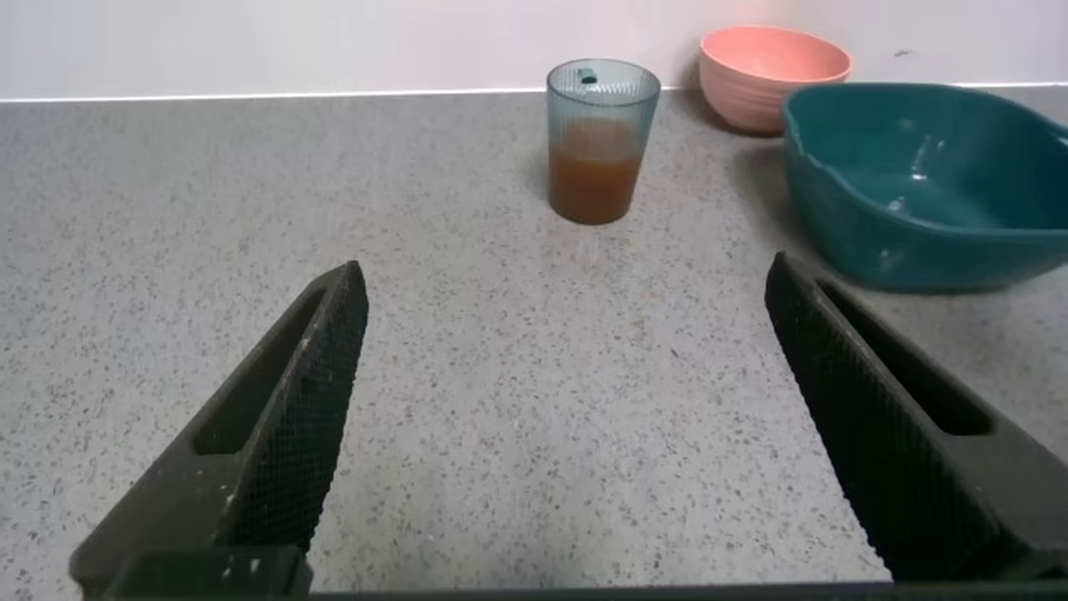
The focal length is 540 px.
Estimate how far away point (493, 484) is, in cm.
28.5
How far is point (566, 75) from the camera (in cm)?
42.2
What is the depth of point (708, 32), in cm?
61.1
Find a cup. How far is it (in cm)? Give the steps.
Pixel: (599, 137)
Endpoints: (603, 59), (603, 224)
Apparent size = 224 - 59 = 165 px
Real size ≈ 13.0 cm
Distance from the camera = focal length × real size / apparent size = 540 × 13.0 / 165 = 42.5 cm
